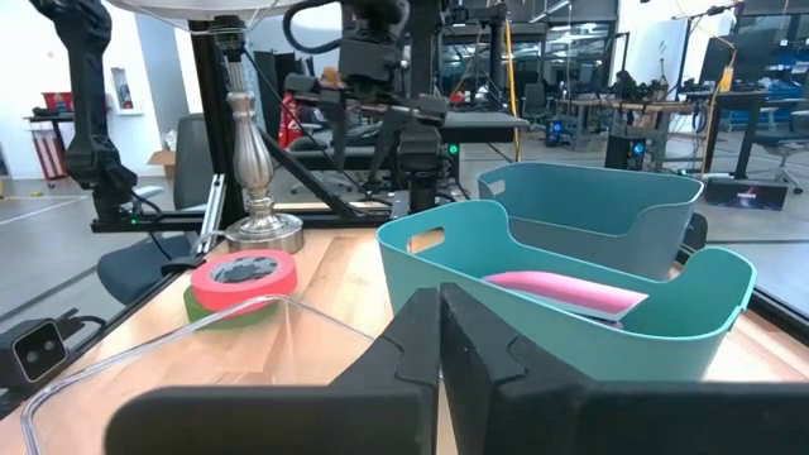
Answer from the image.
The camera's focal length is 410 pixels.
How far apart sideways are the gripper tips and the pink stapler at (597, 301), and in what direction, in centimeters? Right 15.5 cm
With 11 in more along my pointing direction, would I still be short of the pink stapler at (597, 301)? No
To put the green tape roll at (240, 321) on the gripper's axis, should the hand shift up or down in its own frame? Down
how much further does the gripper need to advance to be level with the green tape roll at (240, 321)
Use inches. Around 11.6 in
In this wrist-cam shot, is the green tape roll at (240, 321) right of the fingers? No
